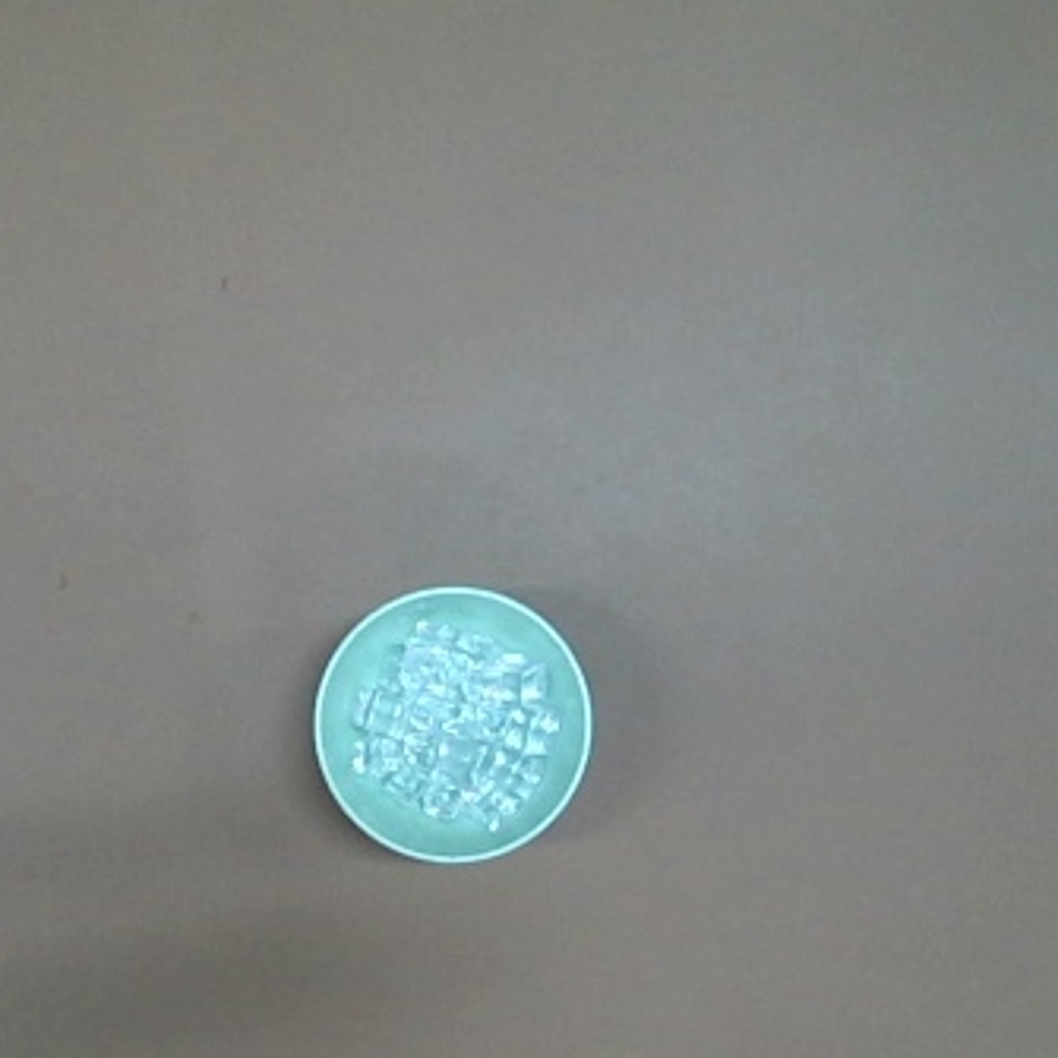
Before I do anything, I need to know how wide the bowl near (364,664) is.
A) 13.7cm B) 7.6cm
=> A) 13.7cm
